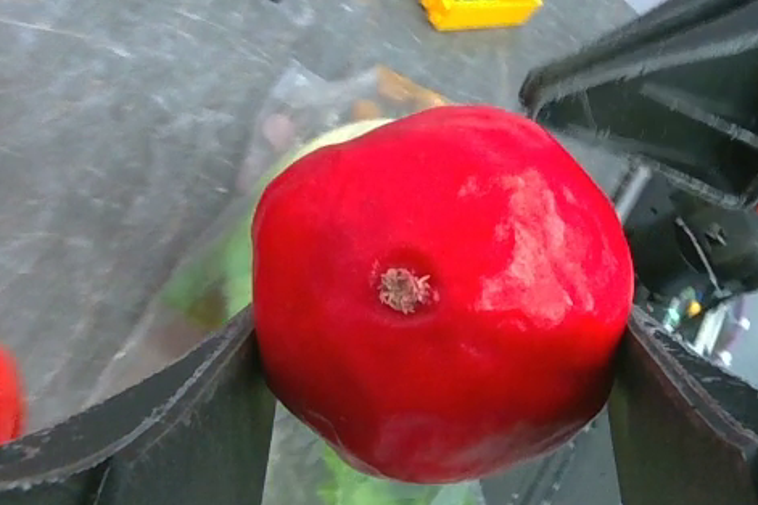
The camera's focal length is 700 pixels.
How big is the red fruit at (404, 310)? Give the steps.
Real size ≈ 6.6 cm
Endpoints: (262, 361), (622, 234)
Size in the image = sqrt((622 - 262)^2 + (361 - 234)^2) = 382 px
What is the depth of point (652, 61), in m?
0.209
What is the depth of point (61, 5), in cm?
43.0
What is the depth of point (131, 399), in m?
0.093
